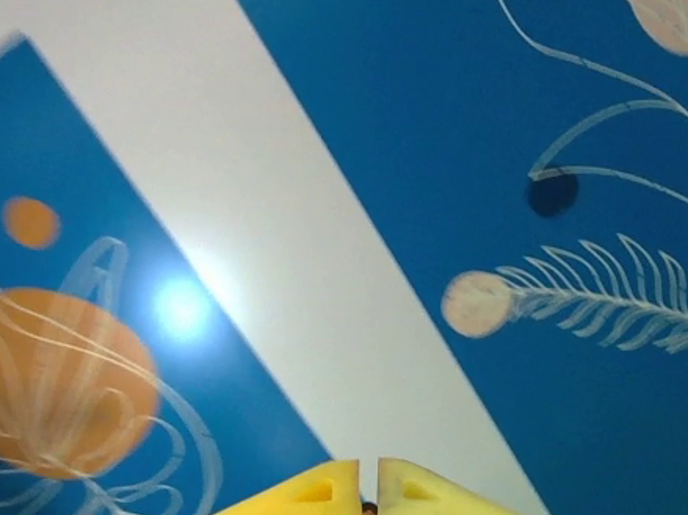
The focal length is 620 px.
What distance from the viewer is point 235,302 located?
443mm

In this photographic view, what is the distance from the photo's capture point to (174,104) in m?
0.40

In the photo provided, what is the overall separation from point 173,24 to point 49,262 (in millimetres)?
185

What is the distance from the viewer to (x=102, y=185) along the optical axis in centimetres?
41.8

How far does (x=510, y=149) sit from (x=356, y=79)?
11.1 cm

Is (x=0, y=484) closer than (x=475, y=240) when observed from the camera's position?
No

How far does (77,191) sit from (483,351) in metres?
0.31

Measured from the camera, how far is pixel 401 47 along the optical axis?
38.8 cm

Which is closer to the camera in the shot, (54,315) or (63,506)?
(54,315)

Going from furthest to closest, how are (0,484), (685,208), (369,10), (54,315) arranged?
(0,484) > (54,315) > (685,208) > (369,10)

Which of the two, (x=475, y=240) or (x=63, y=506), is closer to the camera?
(x=475, y=240)

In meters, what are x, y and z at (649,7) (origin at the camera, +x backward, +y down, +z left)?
(-0.378, -0.156, -0.190)

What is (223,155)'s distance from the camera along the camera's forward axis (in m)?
0.41

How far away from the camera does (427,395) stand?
0.46 meters

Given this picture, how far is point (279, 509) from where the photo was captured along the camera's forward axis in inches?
2.95

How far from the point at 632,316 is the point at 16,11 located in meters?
0.46

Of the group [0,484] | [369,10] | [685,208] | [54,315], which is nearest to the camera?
[369,10]

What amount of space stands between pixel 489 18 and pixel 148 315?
30.7 centimetres

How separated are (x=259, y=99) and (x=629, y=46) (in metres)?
0.24

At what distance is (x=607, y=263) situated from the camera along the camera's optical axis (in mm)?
431

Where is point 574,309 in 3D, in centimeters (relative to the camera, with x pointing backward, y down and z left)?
(-44.2, 3.8, -16.8)

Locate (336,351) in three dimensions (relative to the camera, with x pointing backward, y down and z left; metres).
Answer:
(-0.454, 0.069, 0.006)

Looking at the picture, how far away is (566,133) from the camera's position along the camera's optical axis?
40.3 cm
